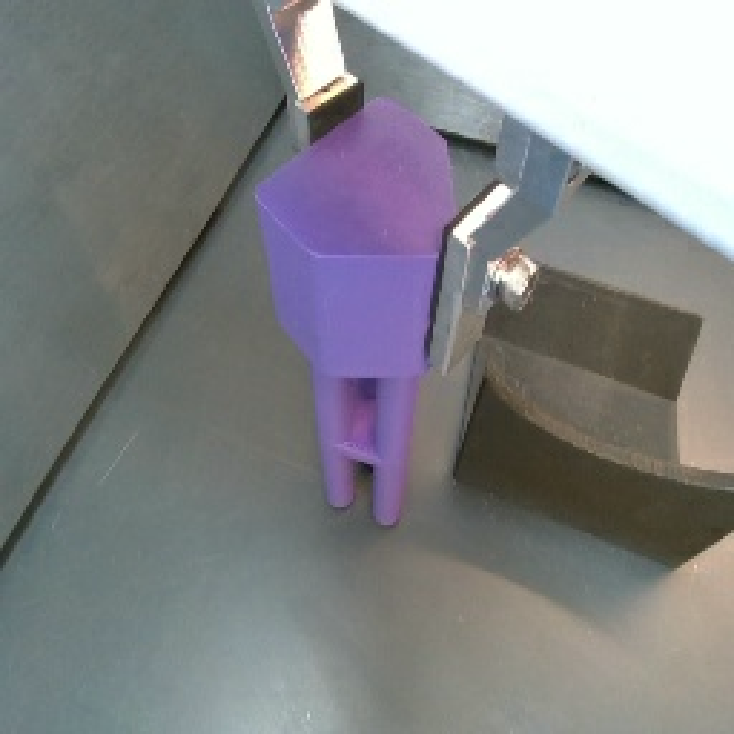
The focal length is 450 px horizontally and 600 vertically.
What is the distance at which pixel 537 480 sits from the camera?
0.738 feet

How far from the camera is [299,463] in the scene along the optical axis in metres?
0.256

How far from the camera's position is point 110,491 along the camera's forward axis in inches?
9.75

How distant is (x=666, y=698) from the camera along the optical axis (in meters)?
0.206

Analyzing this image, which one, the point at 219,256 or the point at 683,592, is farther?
the point at 219,256

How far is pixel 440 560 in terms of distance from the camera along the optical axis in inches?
9.17

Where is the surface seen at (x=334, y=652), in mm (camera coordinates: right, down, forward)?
(-12, 101, 214)

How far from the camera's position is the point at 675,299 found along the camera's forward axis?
31.2 centimetres

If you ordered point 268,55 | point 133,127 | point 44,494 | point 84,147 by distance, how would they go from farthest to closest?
point 268,55
point 133,127
point 84,147
point 44,494

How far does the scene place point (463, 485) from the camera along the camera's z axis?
0.823 feet

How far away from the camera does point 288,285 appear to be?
6.17 inches

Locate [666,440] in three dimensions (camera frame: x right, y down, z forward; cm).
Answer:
(17.7, 3.0, 25.6)

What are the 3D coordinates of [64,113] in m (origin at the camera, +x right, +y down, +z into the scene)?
(-0.177, -0.116, 0.267)

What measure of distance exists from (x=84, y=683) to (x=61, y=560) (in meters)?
0.051

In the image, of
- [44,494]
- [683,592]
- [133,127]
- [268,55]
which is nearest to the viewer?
[683,592]

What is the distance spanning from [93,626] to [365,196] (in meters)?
0.203

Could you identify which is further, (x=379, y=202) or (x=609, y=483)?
(x=609, y=483)

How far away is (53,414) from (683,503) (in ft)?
1.047

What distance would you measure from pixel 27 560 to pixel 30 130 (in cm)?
17.9

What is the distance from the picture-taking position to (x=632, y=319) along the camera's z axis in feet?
0.870

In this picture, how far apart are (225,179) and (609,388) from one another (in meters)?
0.293

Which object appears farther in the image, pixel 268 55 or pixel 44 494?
pixel 268 55
